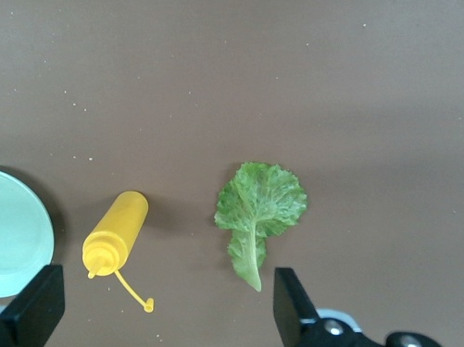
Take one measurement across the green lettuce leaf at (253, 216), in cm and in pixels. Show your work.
True size ≈ 13.9 cm
Opposite edges: (231, 257), (281, 168)
Apparent size = √((281 − 231)² + (257 − 168)²) = 102 px
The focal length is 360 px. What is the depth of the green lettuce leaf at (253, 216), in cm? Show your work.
Depth = focal length × true size ÷ apparent size = 360 × 13.9 ÷ 102 = 49.1 cm
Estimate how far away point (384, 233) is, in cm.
49.5
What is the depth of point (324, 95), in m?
0.458
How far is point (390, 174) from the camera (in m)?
0.476
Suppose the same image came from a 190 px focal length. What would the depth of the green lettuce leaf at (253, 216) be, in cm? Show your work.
Depth = focal length × true size ÷ apparent size = 190 × 13.9 ÷ 102 = 25.9 cm
